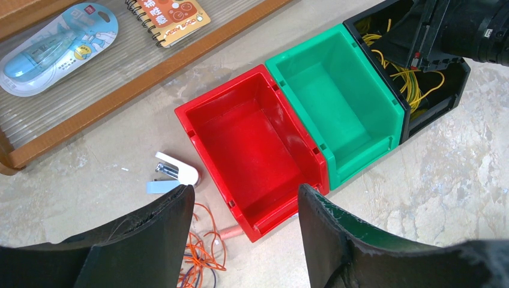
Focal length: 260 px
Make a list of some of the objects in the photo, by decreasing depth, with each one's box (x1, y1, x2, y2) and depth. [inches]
- green plastic bin: [266, 24, 404, 189]; 15.4 in
- red plastic bin: [175, 65, 329, 242]; 14.5 in
- orange spiral notebook: [125, 0, 211, 47]; 14.2 in
- blue blister package: [0, 3, 118, 97]; 13.9 in
- pink cylindrical stick: [219, 225, 244, 241]; 13.5 in
- orange wire bundle: [177, 203, 226, 288]; 13.1 in
- brown wooden tray: [0, 0, 291, 175]; 12.2 in

